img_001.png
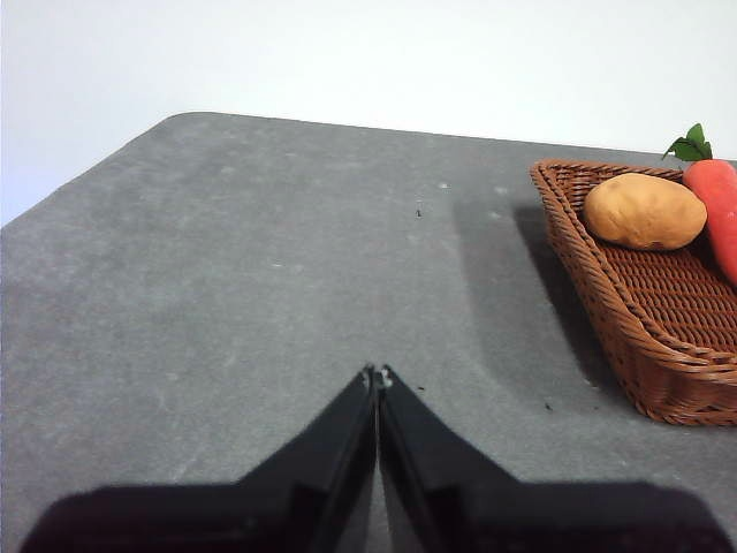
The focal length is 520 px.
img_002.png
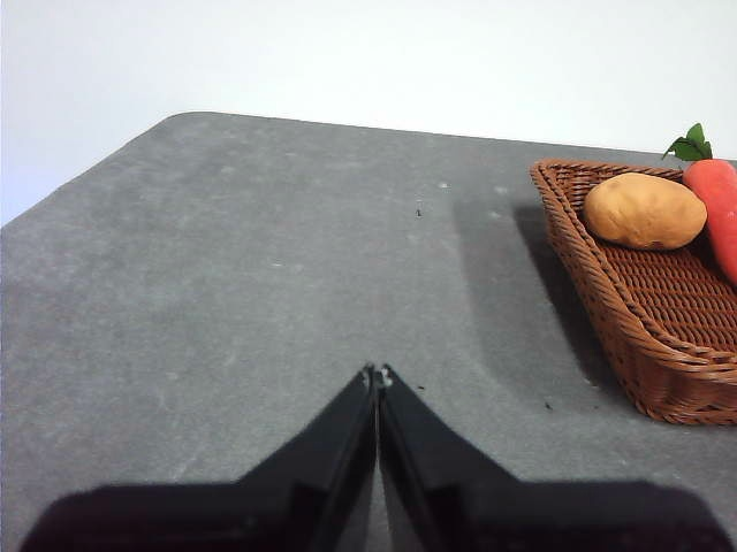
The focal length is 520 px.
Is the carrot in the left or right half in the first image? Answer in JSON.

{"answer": "right"}

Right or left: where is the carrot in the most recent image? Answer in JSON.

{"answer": "right"}

